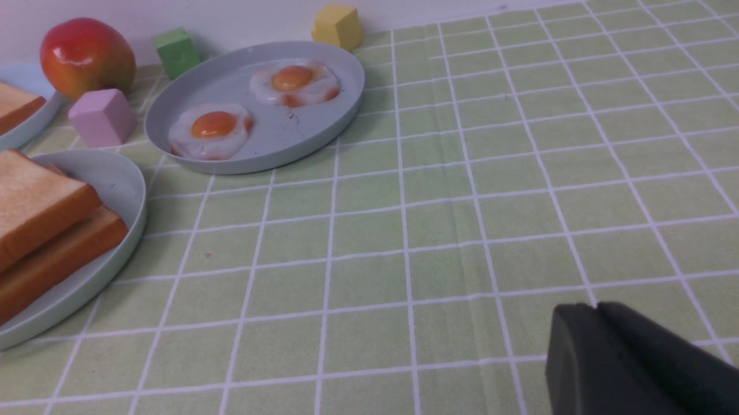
**How far does the camera sit from the spot at pixel column 96, row 236?
[A] 41 mm
[B] 342 mm
[C] 83 mm
[D] 169 mm**
B

**which is deeper the spot at pixel column 264, row 79 or the spot at pixel column 220, row 290
[A] the spot at pixel column 220, row 290
[B] the spot at pixel column 264, row 79**
B

**Of the spot at pixel column 179, row 258 and the spot at pixel column 138, row 67, which has the smaller depth?
[A] the spot at pixel column 138, row 67
[B] the spot at pixel column 179, row 258**
B

**Estimate how far from the lens the spot at pixel column 197, row 283 is.
[A] 164 mm
[B] 323 mm**
B

